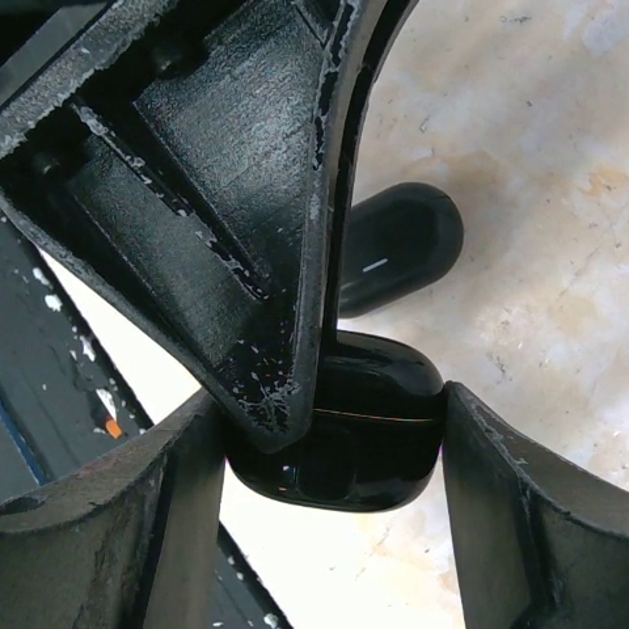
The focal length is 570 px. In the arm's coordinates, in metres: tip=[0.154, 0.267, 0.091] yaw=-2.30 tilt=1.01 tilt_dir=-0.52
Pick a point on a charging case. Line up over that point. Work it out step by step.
Charging case: at (362, 452)
Going straight down, the gripper lands at: (339, 396)
Gap right in the image ≈ 0.011 m
Gap up in the image ≈ -0.013 m
Image right, in the arm's axes = (cos(yaw), sin(yaw)) = (cos(-2.30), sin(-2.30)) = (-0.666, -0.746)
Image up, in the arm's axes = (-sin(yaw), cos(yaw)) = (0.746, -0.666)
Move = gap right · image right + gap up · image up = 0.011 · (-0.666, -0.746) + (-0.013) · (0.746, -0.666) = (-0.017, 0.000) m
New position = tip + move = (0.154, 0.267) + (-0.017, 0.000) = (0.137, 0.267) m
Distance to move = √((-0.017)² + 0.000²) = 0.017 m
Lined up already (within 0.02 m)? 0.017 < 0.02, so yes
